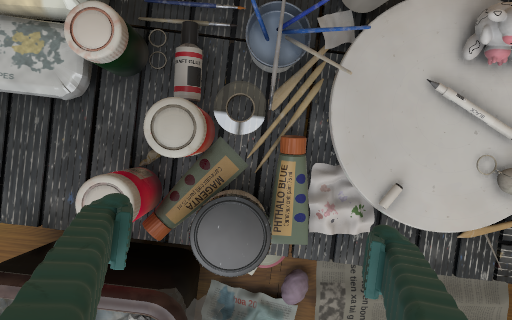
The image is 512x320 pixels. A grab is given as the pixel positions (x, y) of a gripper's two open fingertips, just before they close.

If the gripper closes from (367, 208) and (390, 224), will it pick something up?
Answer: No

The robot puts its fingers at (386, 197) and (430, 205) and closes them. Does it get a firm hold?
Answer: No

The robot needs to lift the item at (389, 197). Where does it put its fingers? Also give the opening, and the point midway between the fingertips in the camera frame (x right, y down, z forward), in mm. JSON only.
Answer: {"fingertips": [[379, 186], [401, 203]], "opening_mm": 34, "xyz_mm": [163, 42, 488]}

